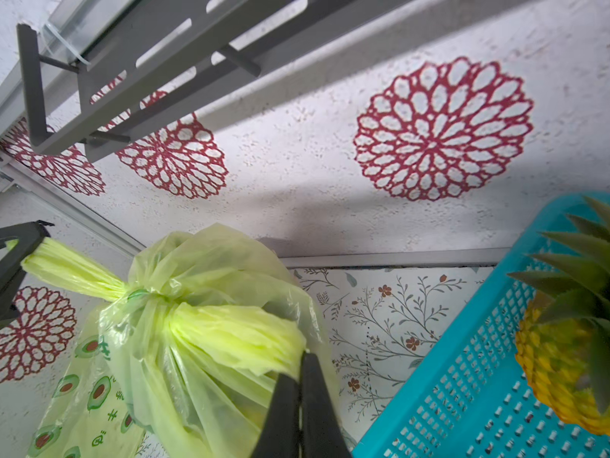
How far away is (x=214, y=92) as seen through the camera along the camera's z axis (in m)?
0.176

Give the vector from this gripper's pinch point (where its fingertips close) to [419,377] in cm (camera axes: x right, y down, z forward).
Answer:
(9.9, 7.0, 12.7)

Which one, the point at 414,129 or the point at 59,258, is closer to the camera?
the point at 59,258

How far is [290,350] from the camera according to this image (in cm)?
8.6

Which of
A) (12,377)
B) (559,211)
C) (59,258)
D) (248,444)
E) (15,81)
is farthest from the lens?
(12,377)

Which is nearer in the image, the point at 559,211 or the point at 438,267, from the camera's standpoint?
the point at 559,211

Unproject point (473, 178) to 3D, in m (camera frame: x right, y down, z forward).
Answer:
(0.201, -0.056, 0.308)

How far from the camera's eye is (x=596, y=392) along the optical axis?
14.6cm

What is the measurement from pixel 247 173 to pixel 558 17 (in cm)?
34.5

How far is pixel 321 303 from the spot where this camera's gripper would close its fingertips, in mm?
342

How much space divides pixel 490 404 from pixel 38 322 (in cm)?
81.1

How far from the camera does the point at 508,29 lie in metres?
0.198

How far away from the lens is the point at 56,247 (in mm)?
220

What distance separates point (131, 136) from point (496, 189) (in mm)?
396

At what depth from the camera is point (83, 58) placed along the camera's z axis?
25.1 centimetres

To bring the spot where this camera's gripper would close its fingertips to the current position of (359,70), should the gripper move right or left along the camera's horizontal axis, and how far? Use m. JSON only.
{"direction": "right", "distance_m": 0.053}

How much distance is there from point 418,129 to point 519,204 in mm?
165

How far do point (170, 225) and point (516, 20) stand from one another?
61.4 cm

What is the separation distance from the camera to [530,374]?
9.08 inches

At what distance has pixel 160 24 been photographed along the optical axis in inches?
8.11

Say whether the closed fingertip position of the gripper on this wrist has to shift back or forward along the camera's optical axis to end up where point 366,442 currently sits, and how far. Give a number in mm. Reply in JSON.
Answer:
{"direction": "forward", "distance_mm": 119}

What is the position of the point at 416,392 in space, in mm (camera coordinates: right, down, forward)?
(94, 128, 220)

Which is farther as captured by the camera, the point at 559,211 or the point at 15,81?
the point at 15,81

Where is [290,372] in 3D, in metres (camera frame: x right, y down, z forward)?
(-0.005, 0.044, 0.084)

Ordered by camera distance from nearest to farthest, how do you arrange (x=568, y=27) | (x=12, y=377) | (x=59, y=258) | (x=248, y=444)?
(x=248, y=444) → (x=568, y=27) → (x=59, y=258) → (x=12, y=377)

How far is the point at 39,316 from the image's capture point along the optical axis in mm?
544

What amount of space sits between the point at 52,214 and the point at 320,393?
0.761 metres
